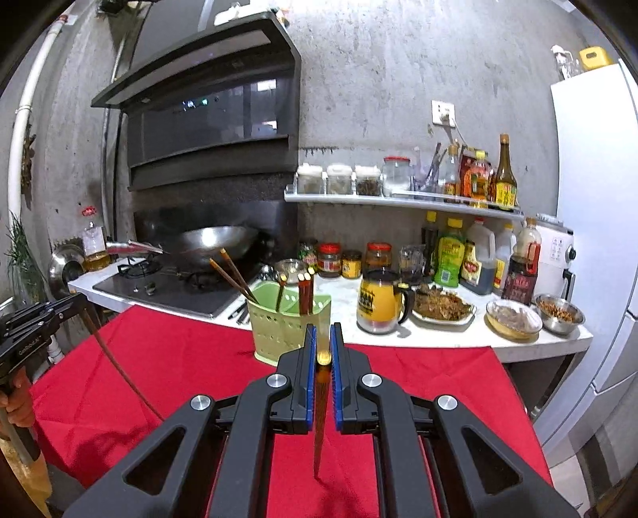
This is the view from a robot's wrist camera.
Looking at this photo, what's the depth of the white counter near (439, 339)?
51.5 cm
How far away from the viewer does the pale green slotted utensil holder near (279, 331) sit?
40.3 cm
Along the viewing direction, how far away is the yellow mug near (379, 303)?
51.1 cm
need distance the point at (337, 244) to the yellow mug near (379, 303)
40.1 cm
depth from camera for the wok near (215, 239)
88.8 cm
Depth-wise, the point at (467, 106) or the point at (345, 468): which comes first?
the point at (345, 468)
